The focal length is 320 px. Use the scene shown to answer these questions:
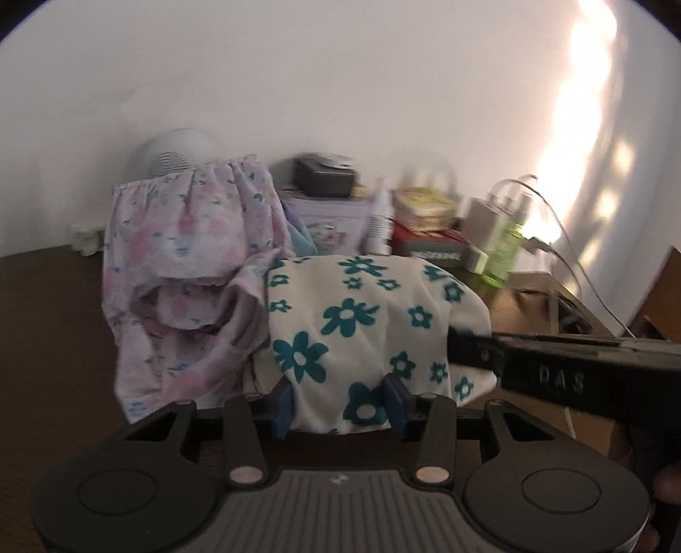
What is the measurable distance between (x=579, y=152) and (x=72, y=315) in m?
0.81

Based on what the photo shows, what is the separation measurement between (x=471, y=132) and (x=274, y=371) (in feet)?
1.40

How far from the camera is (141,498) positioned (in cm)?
4.5

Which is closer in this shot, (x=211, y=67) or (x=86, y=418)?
(x=86, y=418)

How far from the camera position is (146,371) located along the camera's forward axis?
0.465 feet

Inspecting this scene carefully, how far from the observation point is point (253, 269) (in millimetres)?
174

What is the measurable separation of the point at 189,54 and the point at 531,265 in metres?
0.52

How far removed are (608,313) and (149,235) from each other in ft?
3.85

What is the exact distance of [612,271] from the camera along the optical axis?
0.78 m

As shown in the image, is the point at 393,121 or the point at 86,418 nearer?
the point at 86,418

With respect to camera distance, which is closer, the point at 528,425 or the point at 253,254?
the point at 528,425

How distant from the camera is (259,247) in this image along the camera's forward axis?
0.19m

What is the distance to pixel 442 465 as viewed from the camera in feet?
0.20

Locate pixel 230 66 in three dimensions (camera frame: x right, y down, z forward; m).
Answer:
(-0.117, -0.254, 0.247)

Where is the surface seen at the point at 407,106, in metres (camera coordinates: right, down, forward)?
(0.083, -0.253, 0.337)

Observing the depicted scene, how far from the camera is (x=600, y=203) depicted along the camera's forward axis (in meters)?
0.56

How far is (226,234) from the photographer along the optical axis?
0.18 m
